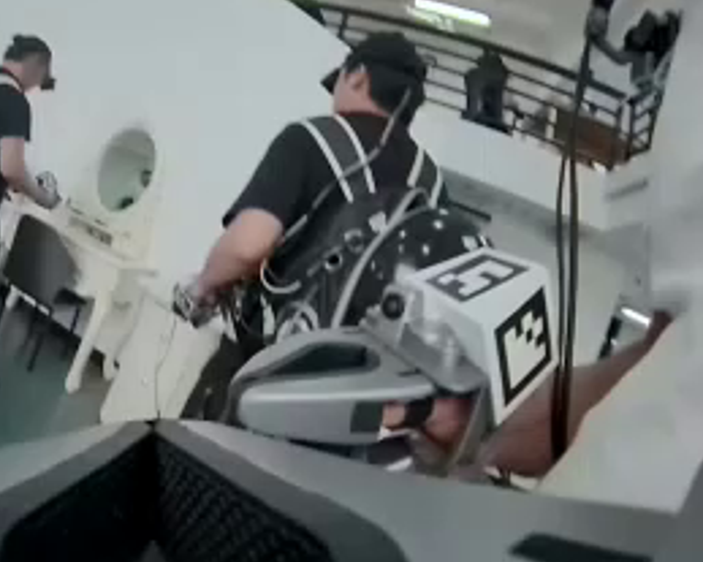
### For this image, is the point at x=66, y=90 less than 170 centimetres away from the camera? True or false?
false

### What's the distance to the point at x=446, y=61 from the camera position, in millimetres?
In camera coordinates, the point at x=446, y=61 has a depth of 3997 millimetres.

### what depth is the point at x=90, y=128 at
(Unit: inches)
The z-distance from the camera to the point at x=90, y=128 is 88.1 inches.

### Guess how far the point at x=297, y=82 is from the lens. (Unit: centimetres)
The point at x=297, y=82 appears at a camera distance of 233.0 centimetres.

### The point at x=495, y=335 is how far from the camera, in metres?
In this image, the depth of the point at x=495, y=335 is roughly 0.230 metres.

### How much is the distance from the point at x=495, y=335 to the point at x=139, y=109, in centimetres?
Going straight from the point at x=495, y=335 to the point at x=139, y=109 covers 271.4 centimetres.

